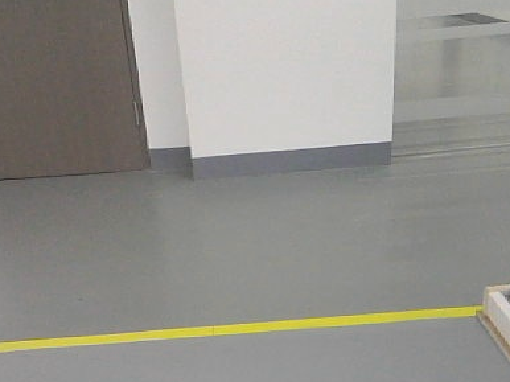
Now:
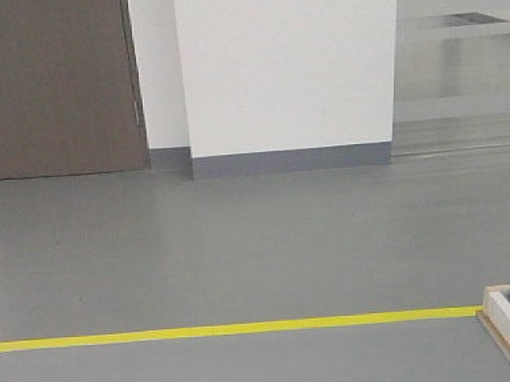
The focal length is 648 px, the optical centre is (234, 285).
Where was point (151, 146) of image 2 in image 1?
[151, 145]
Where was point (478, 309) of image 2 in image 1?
[478, 310]
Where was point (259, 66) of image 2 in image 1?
[259, 66]
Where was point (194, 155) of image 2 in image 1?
[195, 155]
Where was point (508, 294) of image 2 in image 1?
[507, 294]
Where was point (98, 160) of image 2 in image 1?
[98, 160]
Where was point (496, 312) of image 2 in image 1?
[495, 312]
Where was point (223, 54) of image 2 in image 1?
[224, 55]
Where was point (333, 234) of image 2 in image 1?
[333, 234]
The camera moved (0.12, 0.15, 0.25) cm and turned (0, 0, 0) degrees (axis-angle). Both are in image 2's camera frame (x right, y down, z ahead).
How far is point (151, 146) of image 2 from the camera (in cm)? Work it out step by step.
In image 1: (151, 145)
Lens distortion: small
Corrected for the turn = (151, 145) rotated by (0, 0, 0) degrees = (151, 145)
Disparity in y = 145 - 146 = -1 px, too small to triangulate
Depth by eye ~ 324.3 cm
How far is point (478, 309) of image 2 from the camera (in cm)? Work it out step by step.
In image 1: (478, 310)
Lens distortion: small
Corrected for the turn = (478, 310) rotated by (0, 0, 0) degrees = (478, 310)
Disparity in y = 310 - 309 = 1 px, too small to triangulate
Depth by eye ~ 182.7 cm
